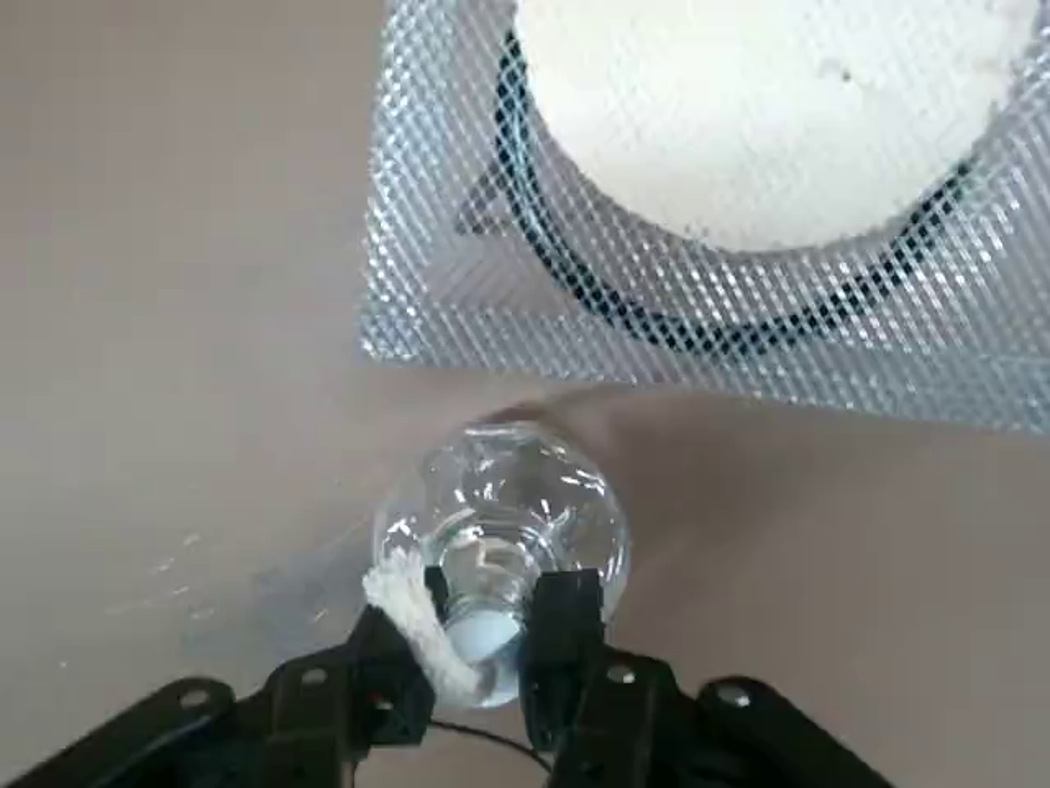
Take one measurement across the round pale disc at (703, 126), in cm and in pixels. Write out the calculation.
Actual size ≈ 7.3 cm
Endpoints: (547, 126), (986, 126)
Size in pixels = 986 - 547 = 439 px
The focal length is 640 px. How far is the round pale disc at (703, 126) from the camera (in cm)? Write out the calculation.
Distance = focal length * actual size / size in pixels = 640 * 7.3 / 439 = 10.6 cm
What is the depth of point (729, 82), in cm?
10.5
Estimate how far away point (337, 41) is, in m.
0.23
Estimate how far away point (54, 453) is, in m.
0.25
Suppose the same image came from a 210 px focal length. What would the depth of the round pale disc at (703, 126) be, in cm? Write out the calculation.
Distance = focal length * actual size / size in pixels = 210 * 7.3 / 439 = 3.5 cm
